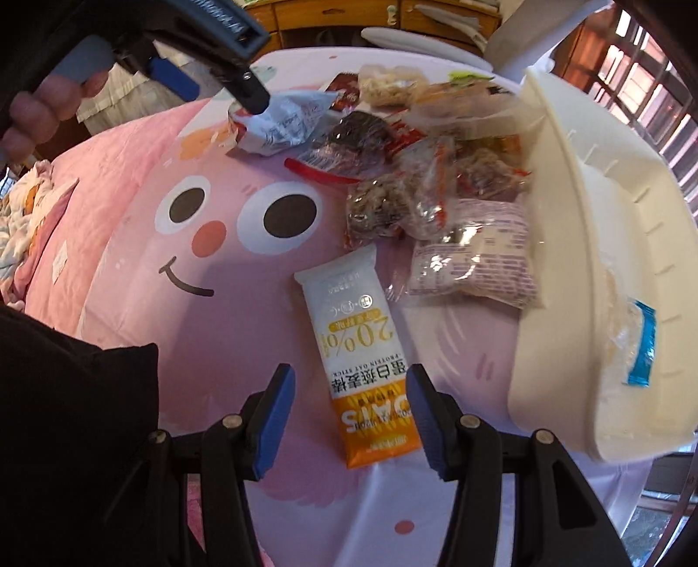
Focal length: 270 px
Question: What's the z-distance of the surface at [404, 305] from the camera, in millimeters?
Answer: 165

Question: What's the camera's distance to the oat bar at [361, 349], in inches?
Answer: 5.5

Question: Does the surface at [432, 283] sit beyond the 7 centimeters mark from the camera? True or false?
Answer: true

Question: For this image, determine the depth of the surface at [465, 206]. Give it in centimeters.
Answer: 14.0

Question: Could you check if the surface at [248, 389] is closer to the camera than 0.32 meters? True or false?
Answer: true

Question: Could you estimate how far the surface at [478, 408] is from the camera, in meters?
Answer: 0.143

